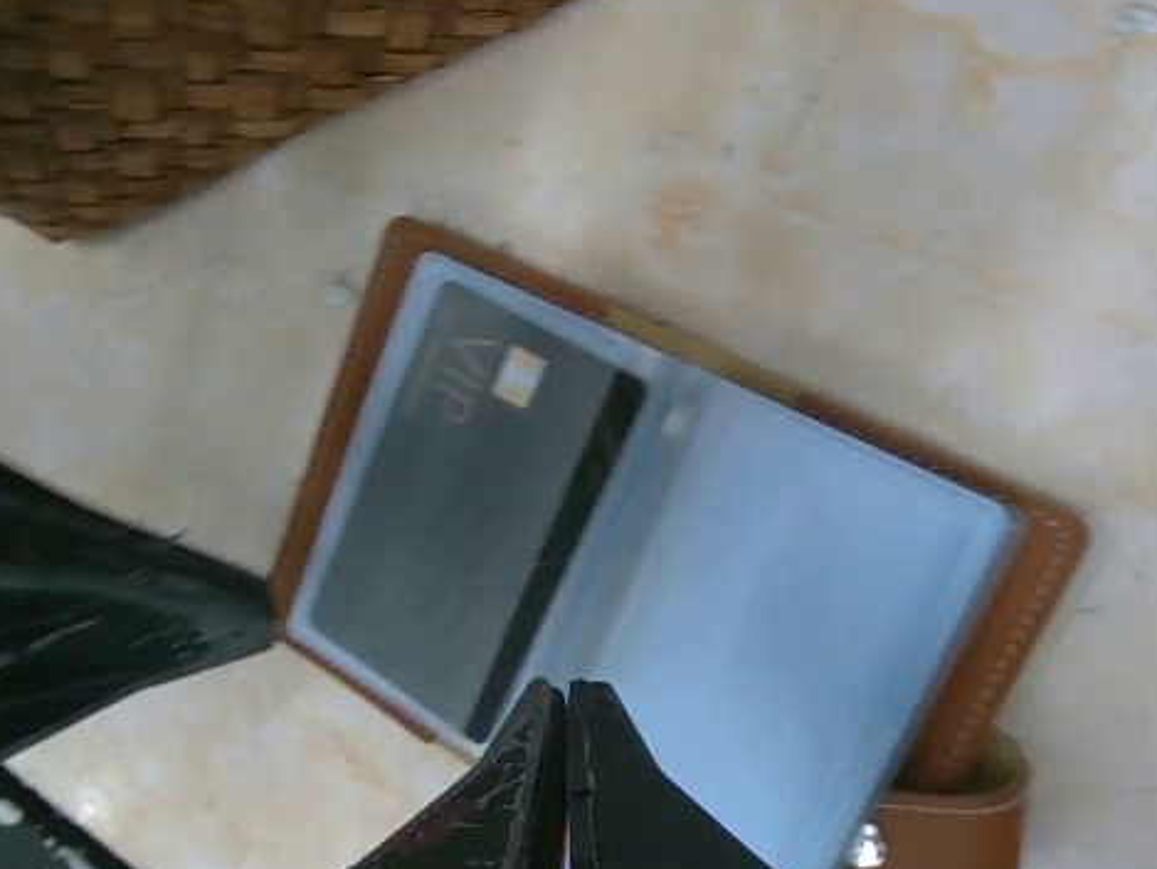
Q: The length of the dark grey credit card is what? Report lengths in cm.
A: around 8.3 cm
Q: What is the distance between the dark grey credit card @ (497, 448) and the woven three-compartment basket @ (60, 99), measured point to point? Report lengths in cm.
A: around 11.2 cm
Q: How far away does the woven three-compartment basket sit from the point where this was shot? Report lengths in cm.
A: around 21.2 cm
